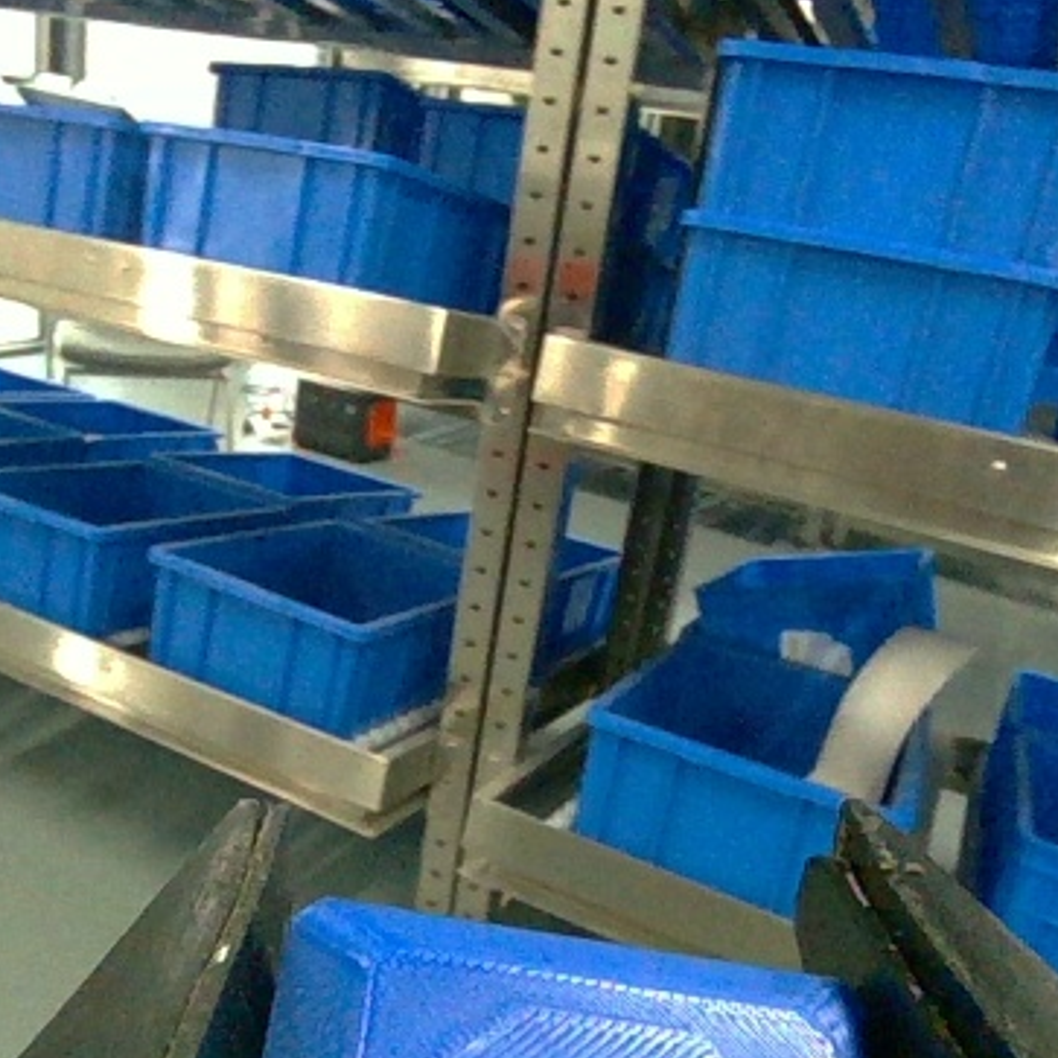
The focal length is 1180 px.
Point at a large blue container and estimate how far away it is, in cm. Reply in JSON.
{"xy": [928, 333], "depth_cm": 109.8}
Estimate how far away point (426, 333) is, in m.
1.295
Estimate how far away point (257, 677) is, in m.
1.591
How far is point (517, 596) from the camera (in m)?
1.488
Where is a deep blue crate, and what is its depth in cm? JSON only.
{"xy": [447, 1056], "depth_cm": 7.3}
